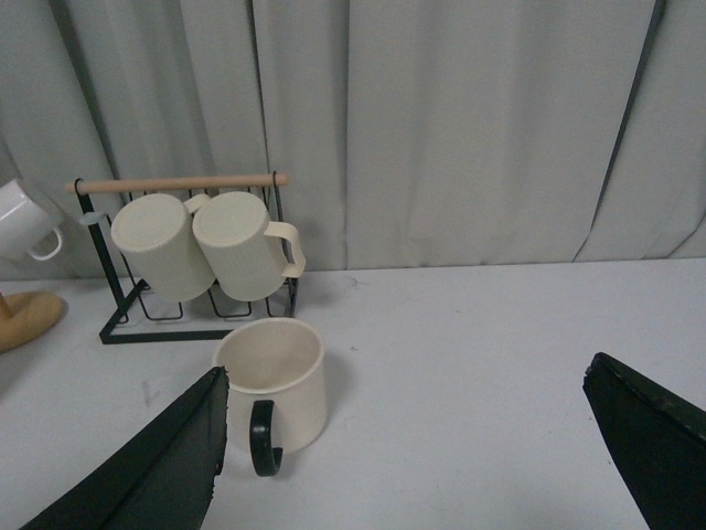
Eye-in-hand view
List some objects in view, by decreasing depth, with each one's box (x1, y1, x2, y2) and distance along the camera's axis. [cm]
wooden mug stand: [0, 292, 64, 352], 54.8 cm
gray curtain: [0, 0, 706, 279], 51.5 cm
black metal dish rack: [71, 172, 299, 344], 50.4 cm
white mug: [0, 180, 63, 261], 48.7 cm
white mug: [111, 193, 215, 301], 42.5 cm
white mug: [193, 192, 306, 301], 42.5 cm
white mug: [213, 318, 327, 476], 34.7 cm

